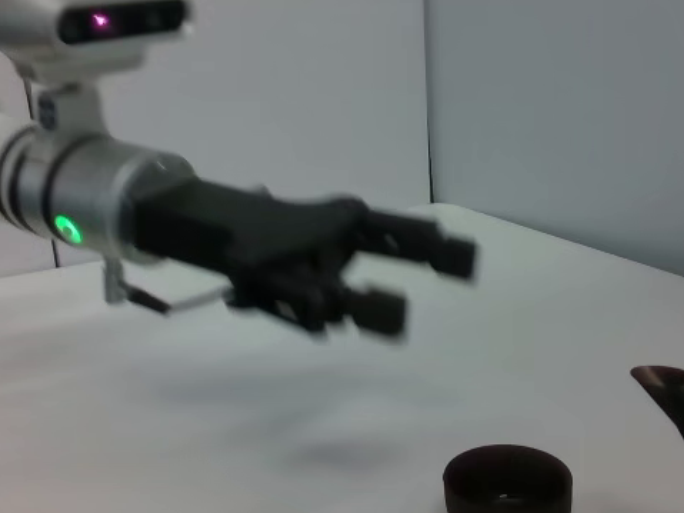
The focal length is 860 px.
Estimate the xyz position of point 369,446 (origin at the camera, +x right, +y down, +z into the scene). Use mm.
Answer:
(14, 95, 435)

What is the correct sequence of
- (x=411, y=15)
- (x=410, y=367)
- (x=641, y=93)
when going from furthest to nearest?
1. (x=411, y=15)
2. (x=641, y=93)
3. (x=410, y=367)

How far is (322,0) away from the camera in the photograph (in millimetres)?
840

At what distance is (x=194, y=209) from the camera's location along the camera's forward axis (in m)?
0.384

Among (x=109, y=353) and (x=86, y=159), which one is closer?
(x=86, y=159)

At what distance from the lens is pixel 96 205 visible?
0.395 meters

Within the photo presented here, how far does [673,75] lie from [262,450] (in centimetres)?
43.8

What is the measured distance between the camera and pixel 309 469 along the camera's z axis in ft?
1.372

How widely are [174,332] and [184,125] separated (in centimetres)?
26.5

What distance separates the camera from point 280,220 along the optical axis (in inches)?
14.97

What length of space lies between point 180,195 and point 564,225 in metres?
0.488

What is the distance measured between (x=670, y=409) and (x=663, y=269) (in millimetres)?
486

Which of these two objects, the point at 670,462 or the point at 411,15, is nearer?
the point at 670,462

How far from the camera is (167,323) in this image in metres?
0.630

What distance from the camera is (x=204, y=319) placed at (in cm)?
63.2

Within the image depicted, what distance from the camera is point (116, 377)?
540 millimetres

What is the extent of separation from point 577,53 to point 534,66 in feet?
0.176

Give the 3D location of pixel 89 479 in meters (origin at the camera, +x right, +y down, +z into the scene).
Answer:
(-0.121, 0.106, 0.422)

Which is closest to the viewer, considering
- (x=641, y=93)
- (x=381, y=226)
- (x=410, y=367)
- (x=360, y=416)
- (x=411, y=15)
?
(x=381, y=226)

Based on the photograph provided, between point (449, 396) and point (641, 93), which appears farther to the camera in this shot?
point (641, 93)

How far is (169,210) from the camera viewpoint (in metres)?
0.385

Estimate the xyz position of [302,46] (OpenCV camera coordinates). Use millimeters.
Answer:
(-39, -206, 842)

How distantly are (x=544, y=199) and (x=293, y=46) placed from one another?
0.930 feet
